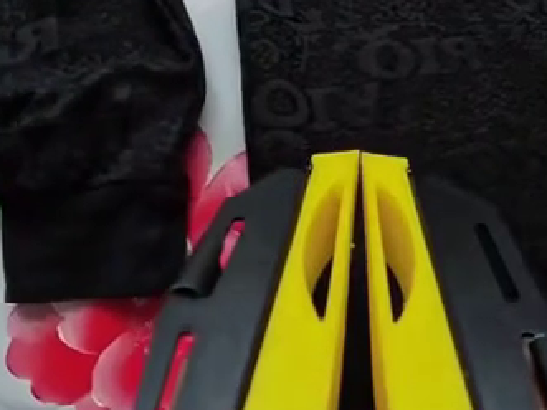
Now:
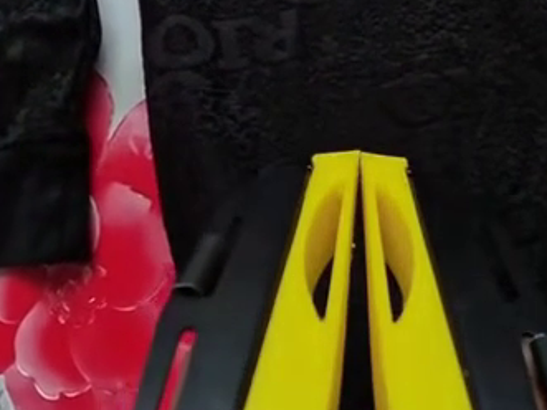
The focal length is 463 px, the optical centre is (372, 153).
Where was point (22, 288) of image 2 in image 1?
[106, 320]
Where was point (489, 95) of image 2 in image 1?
[535, 163]
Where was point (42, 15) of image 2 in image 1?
[149, 64]
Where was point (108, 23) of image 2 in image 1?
[210, 79]
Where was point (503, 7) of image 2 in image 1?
[544, 89]
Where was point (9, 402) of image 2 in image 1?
out of view
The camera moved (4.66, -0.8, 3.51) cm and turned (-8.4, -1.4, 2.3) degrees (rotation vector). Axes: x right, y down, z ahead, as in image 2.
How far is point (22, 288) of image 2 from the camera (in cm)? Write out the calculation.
Same point in image 1: (106, 320)
Lens distortion: too large to triangulate
Estimated depth: about 19.0 cm
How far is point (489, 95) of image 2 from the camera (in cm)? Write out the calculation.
Same point in image 1: (535, 163)
Lens distortion: too large to triangulate
Estimated depth: about 24.4 cm
